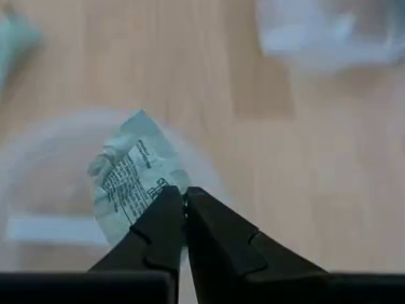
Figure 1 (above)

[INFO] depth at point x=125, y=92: 19 cm.
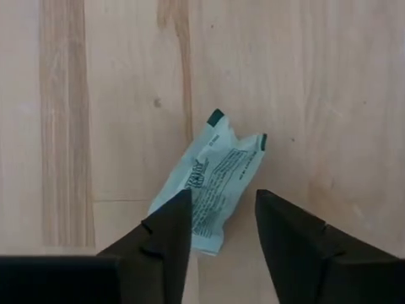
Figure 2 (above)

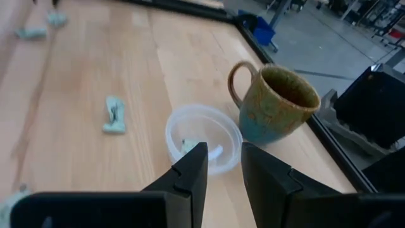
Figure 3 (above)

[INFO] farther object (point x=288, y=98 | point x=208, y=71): Point x=208, y=71.
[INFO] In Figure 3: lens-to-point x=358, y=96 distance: 176 cm.
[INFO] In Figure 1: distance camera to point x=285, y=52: 24 cm.
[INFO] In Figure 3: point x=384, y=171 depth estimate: 132 cm.
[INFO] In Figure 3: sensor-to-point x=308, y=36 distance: 397 cm.
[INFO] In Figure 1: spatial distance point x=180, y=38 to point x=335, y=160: 13 cm.
